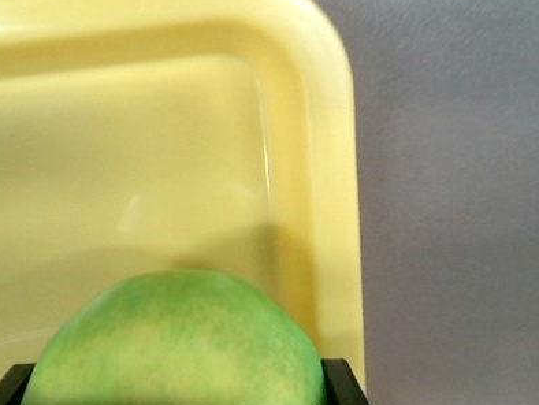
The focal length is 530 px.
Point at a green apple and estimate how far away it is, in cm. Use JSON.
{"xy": [177, 396], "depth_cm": 11.2}
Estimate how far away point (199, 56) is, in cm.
15.7
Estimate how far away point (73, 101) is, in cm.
16.7
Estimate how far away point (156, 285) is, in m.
0.13
